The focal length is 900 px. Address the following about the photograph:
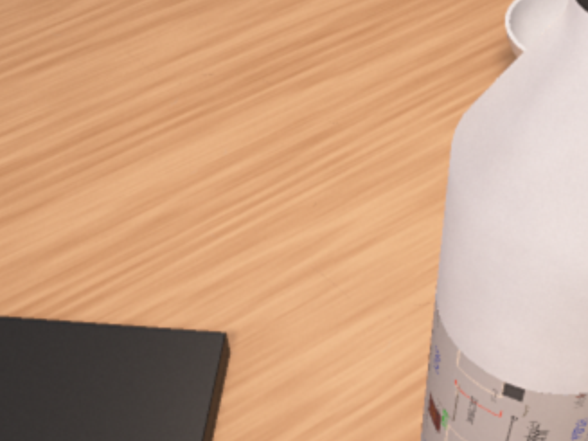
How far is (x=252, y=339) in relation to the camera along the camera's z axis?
538mm

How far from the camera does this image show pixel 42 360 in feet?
1.666

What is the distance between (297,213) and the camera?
23.75 inches

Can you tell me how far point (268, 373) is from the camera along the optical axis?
52.1 cm

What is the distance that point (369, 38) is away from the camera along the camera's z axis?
724mm

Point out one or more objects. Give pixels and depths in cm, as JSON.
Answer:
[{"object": "bottle", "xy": [567, 243], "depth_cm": 26.9}]

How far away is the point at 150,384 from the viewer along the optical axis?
49.3cm
